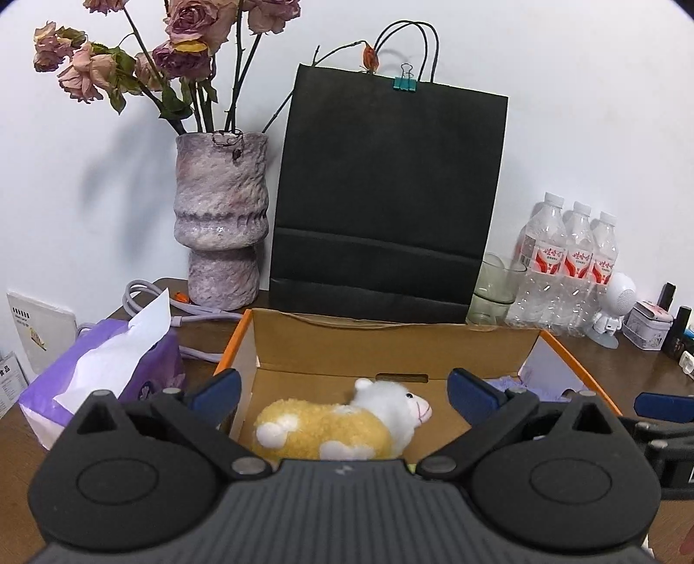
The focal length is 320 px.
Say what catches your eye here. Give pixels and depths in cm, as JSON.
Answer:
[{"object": "purple tissue pack", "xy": [104, 373], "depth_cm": 16.6}, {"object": "open cardboard box", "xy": [347, 347], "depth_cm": 32.0}, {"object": "black paper bag", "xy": [386, 195], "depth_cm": 35.5}]

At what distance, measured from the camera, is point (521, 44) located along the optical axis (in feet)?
1.10

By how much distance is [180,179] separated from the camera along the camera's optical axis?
13.89 inches

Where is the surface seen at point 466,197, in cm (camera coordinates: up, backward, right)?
(10.8, -34.1, 13.9)

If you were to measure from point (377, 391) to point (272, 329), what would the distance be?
0.12 meters

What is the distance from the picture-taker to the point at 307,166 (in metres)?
0.34

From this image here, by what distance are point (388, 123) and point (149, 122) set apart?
1.359 ft

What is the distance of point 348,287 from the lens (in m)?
0.40

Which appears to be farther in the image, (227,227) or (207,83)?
(227,227)

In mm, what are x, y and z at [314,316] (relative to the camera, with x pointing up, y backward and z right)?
(-24, -307, -29)

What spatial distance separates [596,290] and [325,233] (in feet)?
1.52

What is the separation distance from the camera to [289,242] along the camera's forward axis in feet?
1.23

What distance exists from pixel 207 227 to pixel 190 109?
15.3 cm

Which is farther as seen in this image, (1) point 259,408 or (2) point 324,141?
(2) point 324,141

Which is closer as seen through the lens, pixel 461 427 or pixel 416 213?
pixel 461 427

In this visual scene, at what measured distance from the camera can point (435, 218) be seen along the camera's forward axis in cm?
35.6

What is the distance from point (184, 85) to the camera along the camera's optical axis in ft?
1.02

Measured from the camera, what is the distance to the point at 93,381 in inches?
6.38
